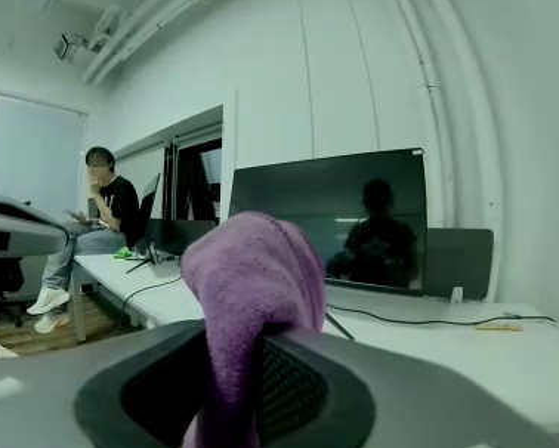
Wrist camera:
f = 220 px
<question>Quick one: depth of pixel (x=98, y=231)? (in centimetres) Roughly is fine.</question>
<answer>It's 126 cm away.</answer>
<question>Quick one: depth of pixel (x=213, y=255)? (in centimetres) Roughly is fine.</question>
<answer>It's 10 cm away.</answer>
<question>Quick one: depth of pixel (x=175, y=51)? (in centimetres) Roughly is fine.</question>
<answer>It's 161 cm away.</answer>
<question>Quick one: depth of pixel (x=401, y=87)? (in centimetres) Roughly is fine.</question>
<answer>It's 89 cm away.</answer>
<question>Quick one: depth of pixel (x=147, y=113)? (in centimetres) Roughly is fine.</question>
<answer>It's 178 cm away.</answer>
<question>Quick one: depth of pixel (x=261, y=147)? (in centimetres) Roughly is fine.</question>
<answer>It's 122 cm away.</answer>
